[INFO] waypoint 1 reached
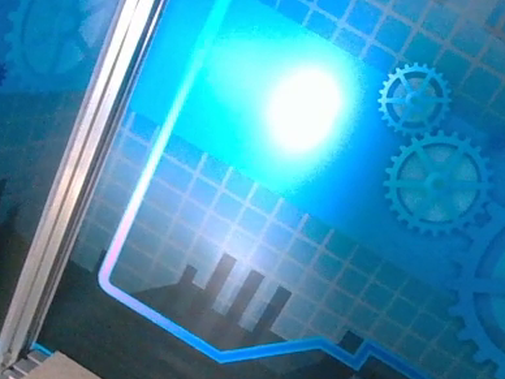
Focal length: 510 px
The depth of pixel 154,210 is 698 mm.
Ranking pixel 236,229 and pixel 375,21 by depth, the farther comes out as pixel 236,229.
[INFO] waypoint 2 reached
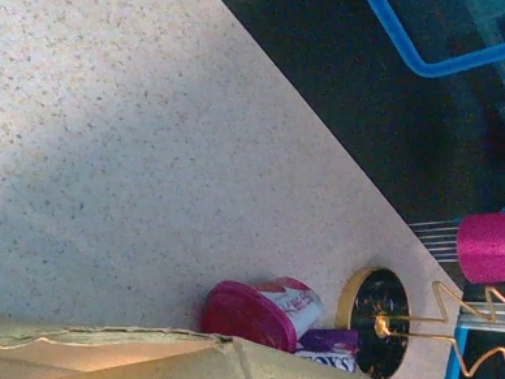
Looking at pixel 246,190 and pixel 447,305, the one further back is pixel 447,305.
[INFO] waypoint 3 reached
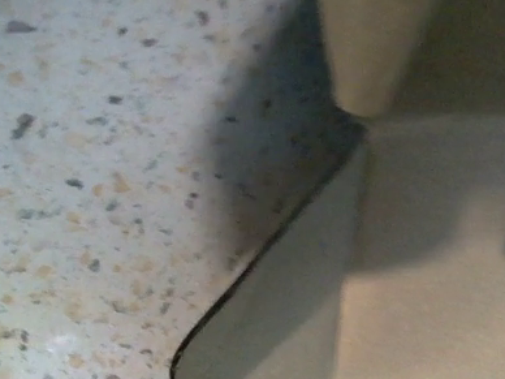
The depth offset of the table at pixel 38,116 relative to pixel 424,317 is -50 mm.
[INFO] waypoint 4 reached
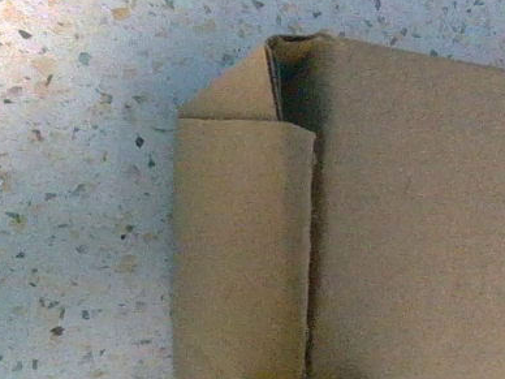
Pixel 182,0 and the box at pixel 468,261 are 87 mm apart.
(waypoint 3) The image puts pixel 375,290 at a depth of 128 mm.
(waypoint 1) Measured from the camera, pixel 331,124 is 605 mm away.
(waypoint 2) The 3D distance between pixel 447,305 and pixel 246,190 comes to 495 mm.
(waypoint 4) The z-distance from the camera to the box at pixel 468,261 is 110 mm.
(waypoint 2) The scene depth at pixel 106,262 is 426 mm.
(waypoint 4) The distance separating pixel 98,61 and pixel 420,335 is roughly 90 mm.
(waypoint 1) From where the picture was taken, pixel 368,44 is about 574 mm away.
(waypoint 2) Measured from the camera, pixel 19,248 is 383 mm away.
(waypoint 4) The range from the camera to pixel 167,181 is 121 mm.
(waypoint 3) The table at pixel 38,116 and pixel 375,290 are 88 mm apart.
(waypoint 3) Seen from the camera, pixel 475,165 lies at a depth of 113 mm.
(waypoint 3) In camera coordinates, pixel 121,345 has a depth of 108 mm.
